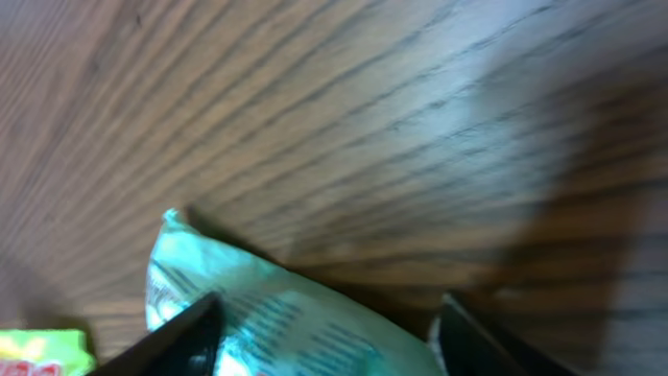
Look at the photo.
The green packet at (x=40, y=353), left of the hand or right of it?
Going by the photo, left.

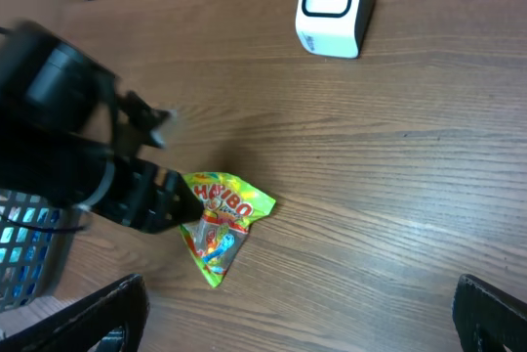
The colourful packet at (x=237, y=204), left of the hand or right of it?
Going by the photo, left.

